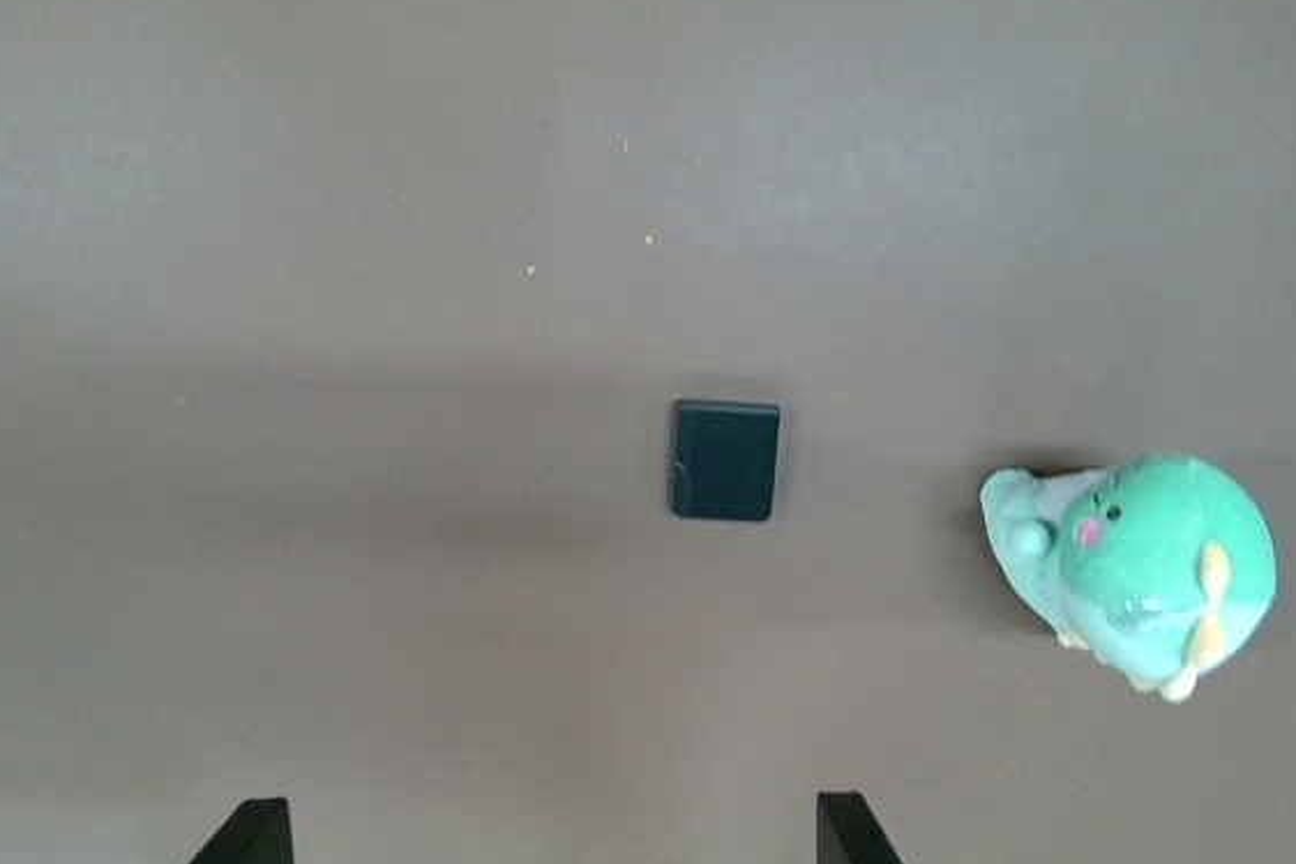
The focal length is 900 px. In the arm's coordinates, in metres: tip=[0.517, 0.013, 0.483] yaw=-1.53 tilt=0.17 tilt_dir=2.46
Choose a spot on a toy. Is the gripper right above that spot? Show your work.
Toy: at (1144, 558)
Spot straight below the gripper: (668, 407)
Offset right in the image ≈ 0.254 m
Offset up in the image ≈ -0.051 m
Image right, in the arm's axes = (cos(yaw), sin(yaw)) = (cos(-1.53), sin(-1.53)) = (0.041, -0.999)
Image up, in the arm's axes = (-sin(yaw), cos(yaw)) = (0.999, 0.041)
Move = offset right × image right + offset up × image up = 0.254 × (0.041, -0.999) + (-0.051) × (0.999, 0.041) = (-0.041, -0.256) m
Goal = tip + move = (0.517, 0.013) + (-0.041, -0.256) = (0.476, -0.243) m
Length of the move = √((-0.041)² + (-0.256)²) = 0.259 m
Lined up (within 0.02 m)? 0.259 ≥ 0.02, so no
